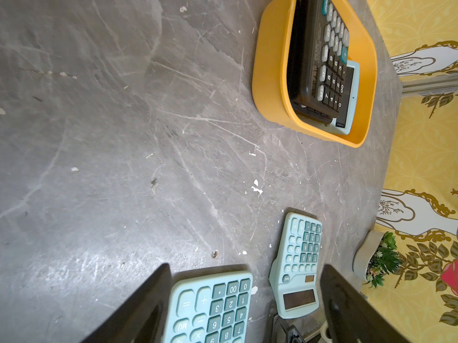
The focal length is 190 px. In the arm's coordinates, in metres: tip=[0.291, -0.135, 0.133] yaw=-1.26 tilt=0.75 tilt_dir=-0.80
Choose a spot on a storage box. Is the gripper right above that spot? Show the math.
Storage box: at (270, 77)
Where the gripper would land: (161, 204)
Gap right in the picture ≈ 0.105 m
Gap up in the picture ≈ 0.120 m
Picture right, in the arm's axes = (cos(yaw), sin(yaw)) = (cos(-1.26), sin(-1.26)) = (0.306, -0.952)
Picture up, in the arm's axes = (-sin(yaw), cos(yaw)) = (0.952, 0.306)
Move = gap right × picture right + gap up × picture up = 0.105 × (0.306, -0.952) + 0.120 × (0.952, 0.306) = (0.146, -0.063) m
Target = tip + move = (0.291, -0.135) + (0.146, -0.063) = (0.437, -0.198) m
Length of the move = √(0.146² + (-0.063)²) = 0.159 m
Lined up (within 0.02 m)? 0.159 ≥ 0.02, so no
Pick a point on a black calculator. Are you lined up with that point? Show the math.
Black calculator: at (320, 65)
Where the gripper would land: (161, 204)
Gap right in the picture ≈ 0.168 m
Gap up in the picture ≈ 0.138 m
Picture right, in the arm's axes = (cos(yaw), sin(yaw)) = (cos(-1.26), sin(-1.26)) = (0.306, -0.952)
Picture up, in the arm's axes = (-sin(yaw), cos(yaw)) = (0.952, 0.306)
Move = gap right × picture right + gap up × picture up = 0.168 × (0.306, -0.952) + 0.138 × (0.952, 0.306) = (0.183, -0.118) m
Target = tip + move = (0.291, -0.135) + (0.183, -0.118) = (0.474, -0.253) m
Length of the move = √(0.183² + (-0.118)²) = 0.218 m
Lined up (within 0.02 m)? 0.218 ≥ 0.02, so no
